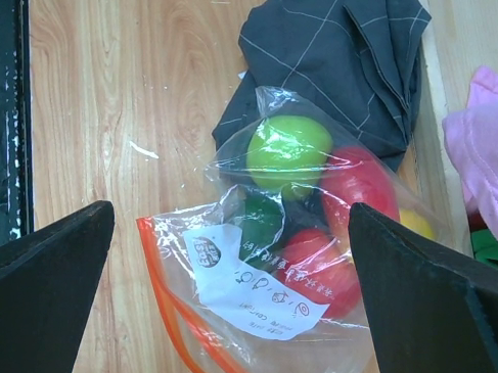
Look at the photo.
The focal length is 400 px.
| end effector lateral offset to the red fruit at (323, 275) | Right by 6.4 cm. |
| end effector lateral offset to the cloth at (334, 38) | Right by 10.1 cm. |
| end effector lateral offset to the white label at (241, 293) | Right by 0.3 cm. |
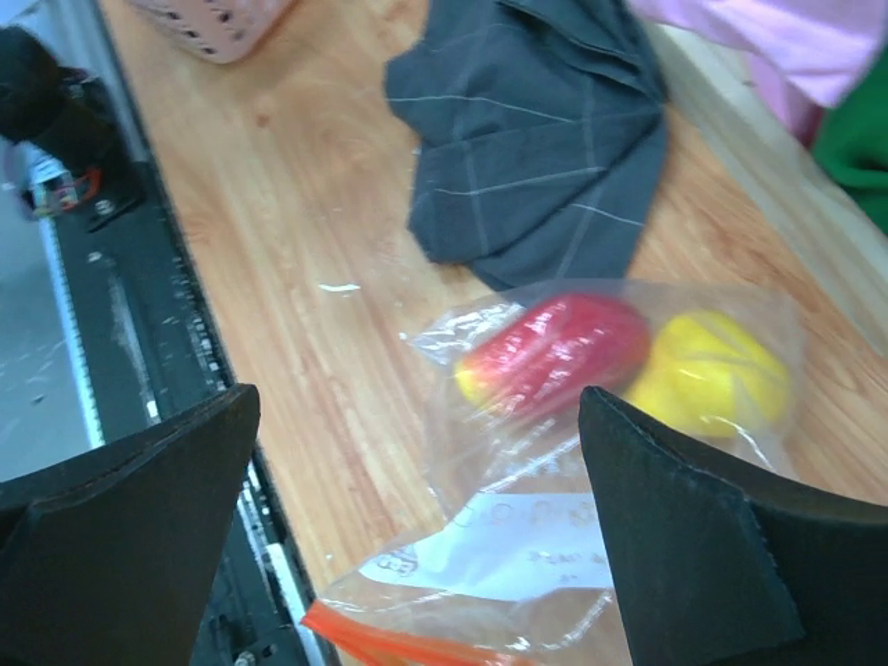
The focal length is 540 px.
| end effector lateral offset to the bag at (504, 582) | Right by 3.4 cm. |
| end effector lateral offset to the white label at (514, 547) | Right by 3.8 cm. |
